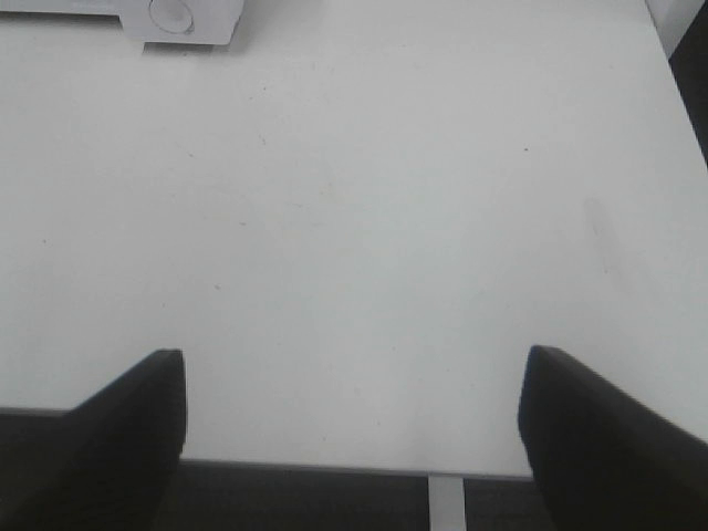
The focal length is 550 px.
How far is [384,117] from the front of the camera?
0.479m

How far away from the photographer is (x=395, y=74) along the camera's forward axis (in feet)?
1.665

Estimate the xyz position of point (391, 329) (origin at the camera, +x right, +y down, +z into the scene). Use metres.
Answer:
(0.025, 0.057, 0.377)

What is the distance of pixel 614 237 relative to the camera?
1.375 ft

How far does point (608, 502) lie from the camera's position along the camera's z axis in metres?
0.087

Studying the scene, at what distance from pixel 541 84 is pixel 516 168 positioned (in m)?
0.105

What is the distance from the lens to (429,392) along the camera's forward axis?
0.355 m

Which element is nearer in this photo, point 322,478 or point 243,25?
point 322,478

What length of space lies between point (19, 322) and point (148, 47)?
11.00 inches

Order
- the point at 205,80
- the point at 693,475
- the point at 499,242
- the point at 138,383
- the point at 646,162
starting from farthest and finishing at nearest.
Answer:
1. the point at 205,80
2. the point at 646,162
3. the point at 499,242
4. the point at 138,383
5. the point at 693,475

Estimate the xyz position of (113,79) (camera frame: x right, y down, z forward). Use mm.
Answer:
(-216, -149, 500)

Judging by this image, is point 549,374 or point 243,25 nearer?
point 549,374

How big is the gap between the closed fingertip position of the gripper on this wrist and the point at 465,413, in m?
0.249

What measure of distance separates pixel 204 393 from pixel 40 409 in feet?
0.333

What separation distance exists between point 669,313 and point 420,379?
18.2 cm

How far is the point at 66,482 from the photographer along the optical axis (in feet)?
0.236

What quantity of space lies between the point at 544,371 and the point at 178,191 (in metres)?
0.378

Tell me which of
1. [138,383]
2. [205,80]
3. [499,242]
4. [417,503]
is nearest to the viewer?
[138,383]

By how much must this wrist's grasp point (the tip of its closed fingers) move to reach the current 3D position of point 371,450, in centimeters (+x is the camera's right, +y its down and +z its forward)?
(1.0, 9.3, 21.5)

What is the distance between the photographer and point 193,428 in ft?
1.125

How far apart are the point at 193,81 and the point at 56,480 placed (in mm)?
477

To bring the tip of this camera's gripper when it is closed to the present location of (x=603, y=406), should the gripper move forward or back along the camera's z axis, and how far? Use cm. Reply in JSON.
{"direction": "back", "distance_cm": 3.0}

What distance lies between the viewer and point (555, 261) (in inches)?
16.01

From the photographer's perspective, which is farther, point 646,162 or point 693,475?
point 646,162

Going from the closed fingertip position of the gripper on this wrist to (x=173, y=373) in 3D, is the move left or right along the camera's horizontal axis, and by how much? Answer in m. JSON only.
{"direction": "left", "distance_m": 0.036}

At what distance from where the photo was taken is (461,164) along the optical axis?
1.489 ft

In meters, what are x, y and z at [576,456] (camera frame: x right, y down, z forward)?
(0.039, 0.037, 0.097)
